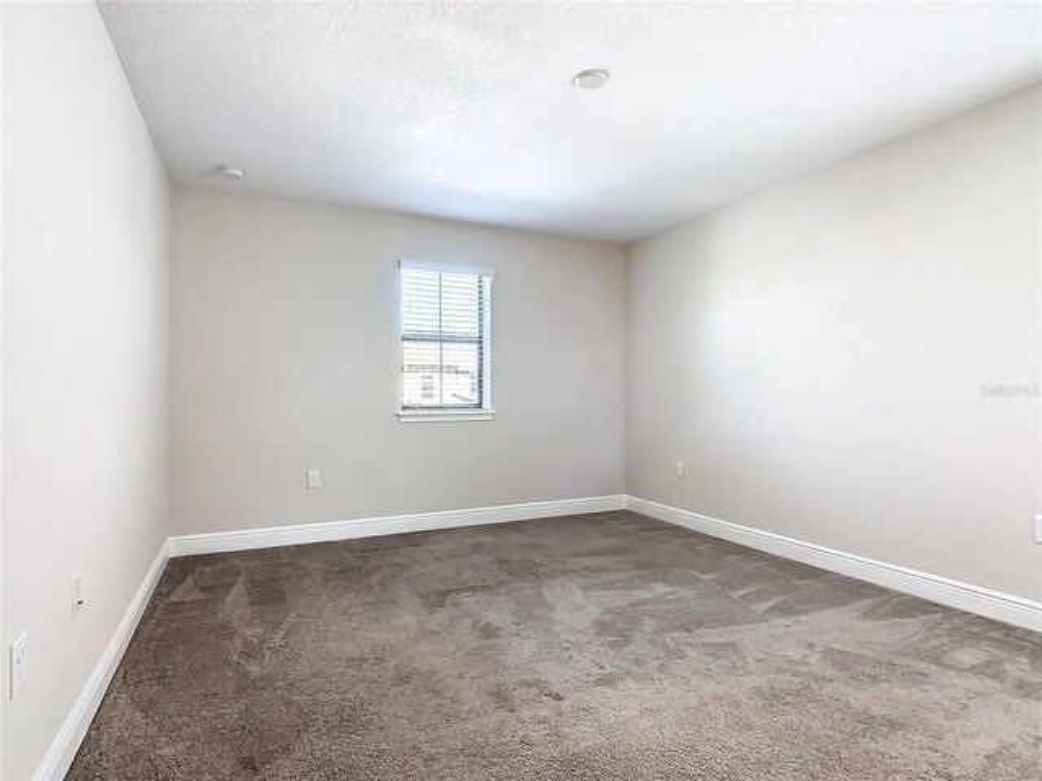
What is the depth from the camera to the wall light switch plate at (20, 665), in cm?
133.6
